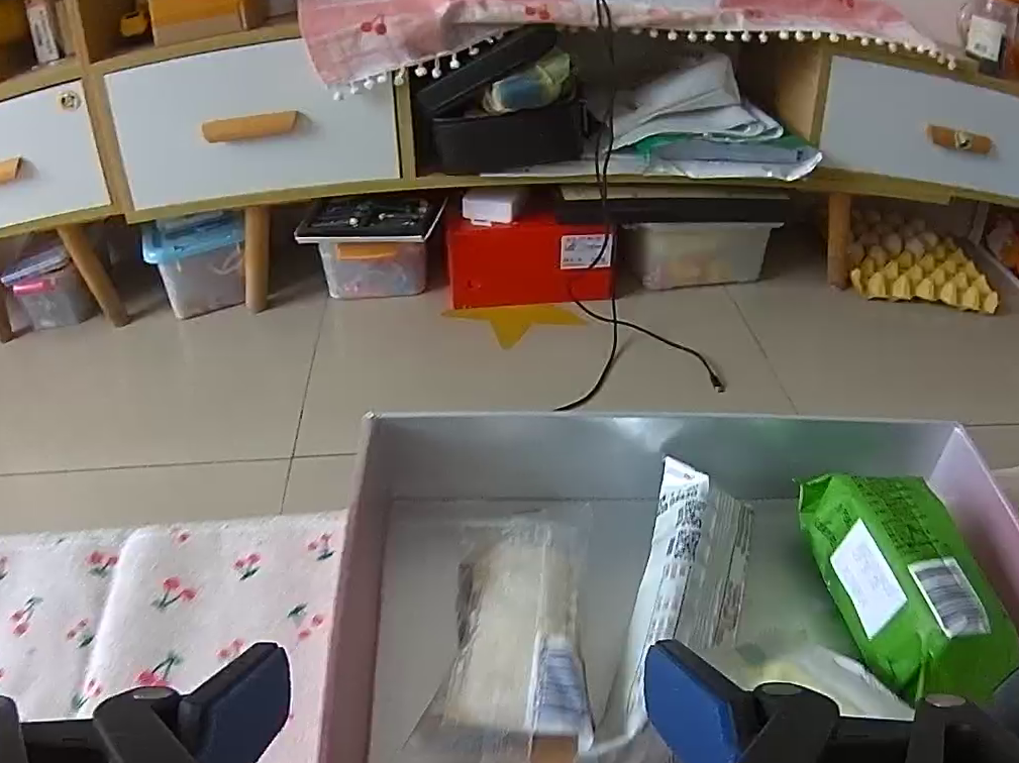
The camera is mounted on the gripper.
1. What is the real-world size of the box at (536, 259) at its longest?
Based on the photo, the length of the box at (536, 259) is estimated at 21.9cm.
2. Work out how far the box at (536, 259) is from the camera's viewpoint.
The distance from the camera to the box at (536, 259) comes out to 95.8cm.
